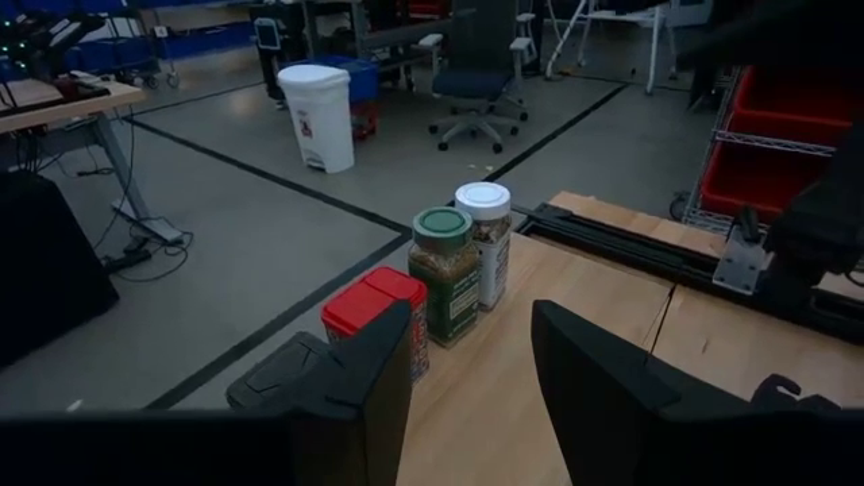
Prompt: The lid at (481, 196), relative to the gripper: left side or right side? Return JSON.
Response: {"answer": "right"}

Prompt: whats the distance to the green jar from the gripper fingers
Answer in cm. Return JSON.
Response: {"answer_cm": 20.5}

